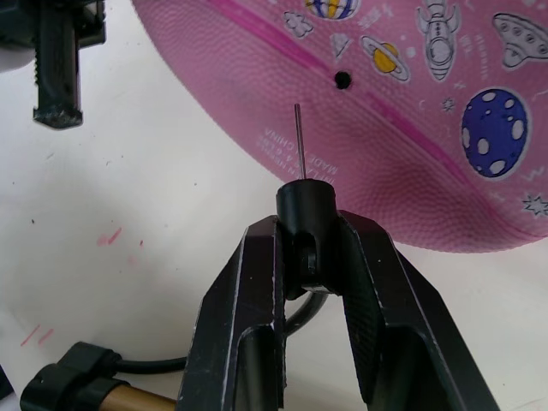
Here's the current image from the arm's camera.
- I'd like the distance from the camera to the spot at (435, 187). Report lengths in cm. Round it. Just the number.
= 11
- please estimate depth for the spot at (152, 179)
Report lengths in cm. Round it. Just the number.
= 23
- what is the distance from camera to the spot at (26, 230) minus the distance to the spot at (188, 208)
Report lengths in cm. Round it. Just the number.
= 4
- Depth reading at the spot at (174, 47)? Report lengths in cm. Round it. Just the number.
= 12
